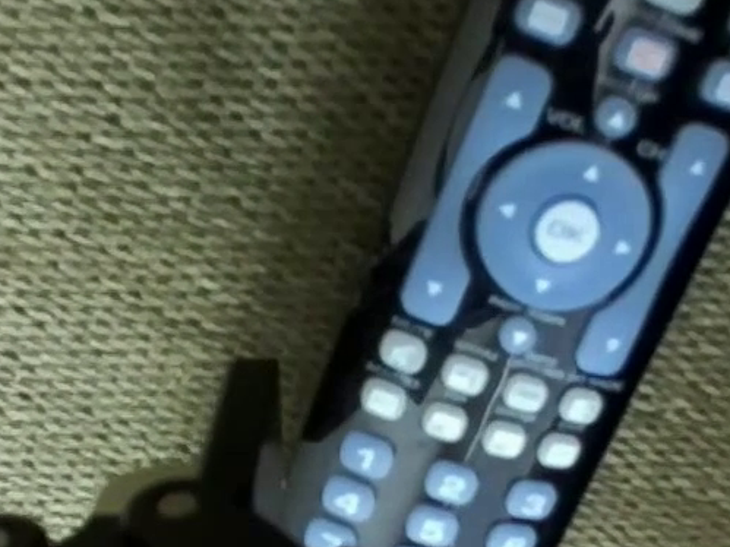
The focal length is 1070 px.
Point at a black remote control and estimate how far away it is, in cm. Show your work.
Position in the image: (509, 360)
Edge pixels: (435, 85), (715, 225)
Span in the image = √((715 - 435)² + (225 - 85)²) = 313 px
Physical span ≈ 4.7 cm
Depth = focal length · physical span / span in the image = 1070 · 4.7 / 313 = 16.1 cm
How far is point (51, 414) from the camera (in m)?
0.190
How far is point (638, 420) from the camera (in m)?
0.195
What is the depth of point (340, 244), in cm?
17.9
